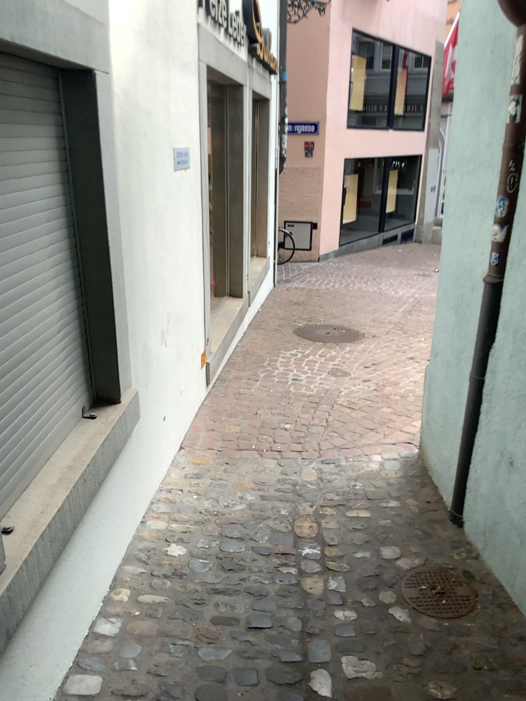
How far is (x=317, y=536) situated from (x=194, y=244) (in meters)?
1.87

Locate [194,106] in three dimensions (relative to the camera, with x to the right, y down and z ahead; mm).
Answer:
(-373, -1306, 3221)

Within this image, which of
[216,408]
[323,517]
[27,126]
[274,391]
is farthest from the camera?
[274,391]

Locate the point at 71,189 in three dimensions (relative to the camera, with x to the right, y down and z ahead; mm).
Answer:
(-617, -498, 1885)

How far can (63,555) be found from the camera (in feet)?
5.47

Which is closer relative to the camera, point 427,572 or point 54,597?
point 54,597

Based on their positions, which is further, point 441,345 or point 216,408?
point 216,408

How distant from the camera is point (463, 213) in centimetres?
250

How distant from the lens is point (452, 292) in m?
2.73

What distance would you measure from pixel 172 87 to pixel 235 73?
1815mm

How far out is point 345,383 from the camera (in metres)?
4.41

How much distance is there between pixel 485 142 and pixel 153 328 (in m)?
1.58

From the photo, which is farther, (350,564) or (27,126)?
(350,564)

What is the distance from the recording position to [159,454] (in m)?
2.83

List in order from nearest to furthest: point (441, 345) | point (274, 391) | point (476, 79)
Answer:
1. point (476, 79)
2. point (441, 345)
3. point (274, 391)

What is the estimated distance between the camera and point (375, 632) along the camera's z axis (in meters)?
2.00

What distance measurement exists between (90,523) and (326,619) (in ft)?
2.92

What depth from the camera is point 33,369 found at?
5.44ft

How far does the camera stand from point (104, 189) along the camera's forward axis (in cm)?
201

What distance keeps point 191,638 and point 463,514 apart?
1.29 meters

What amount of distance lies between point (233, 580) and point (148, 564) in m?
0.34

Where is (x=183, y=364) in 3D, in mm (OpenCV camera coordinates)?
(-449, 123, 3342)

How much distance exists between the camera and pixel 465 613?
2078 millimetres
